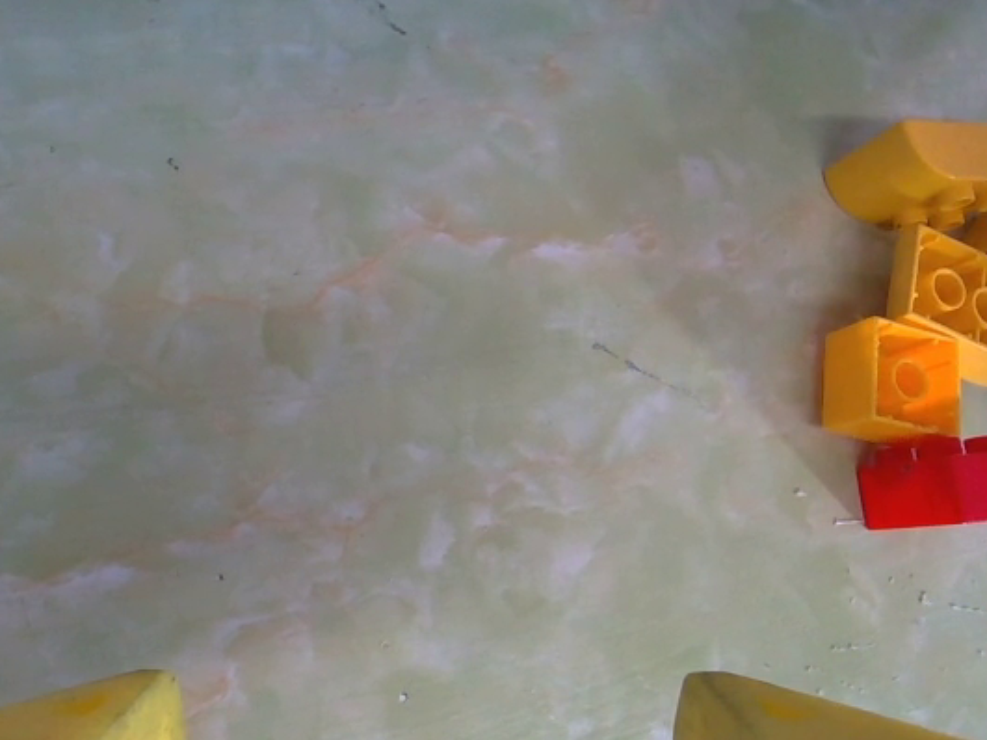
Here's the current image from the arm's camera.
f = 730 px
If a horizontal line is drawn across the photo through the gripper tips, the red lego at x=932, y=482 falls above it.
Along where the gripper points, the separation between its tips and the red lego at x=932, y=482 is 4.2 inches.
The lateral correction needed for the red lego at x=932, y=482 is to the right.
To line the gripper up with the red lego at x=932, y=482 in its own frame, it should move 5.6 inches right and 1.6 inches down.
